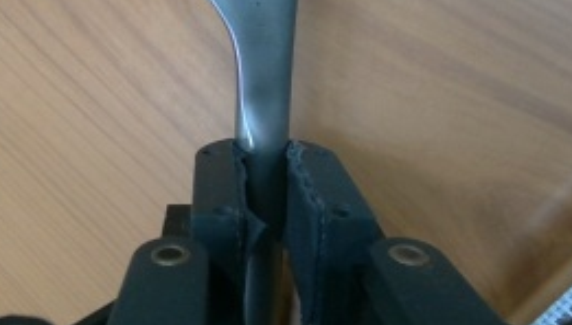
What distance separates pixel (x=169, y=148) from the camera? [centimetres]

From where the picture was taken, pixel (x=169, y=148) is about 13.2 cm away.

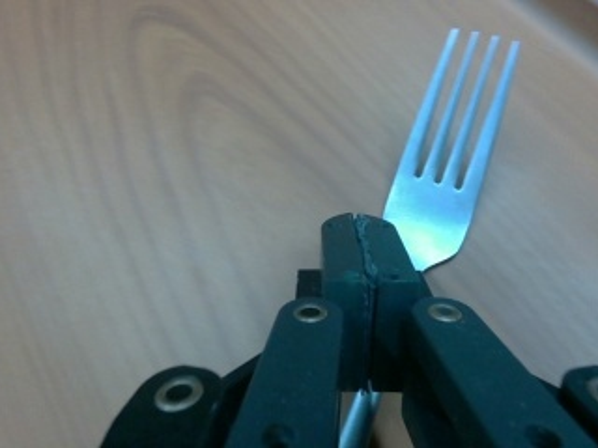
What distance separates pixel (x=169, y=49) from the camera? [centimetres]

From where the picture was taken, pixel (x=169, y=49) is about 15.9 cm away.

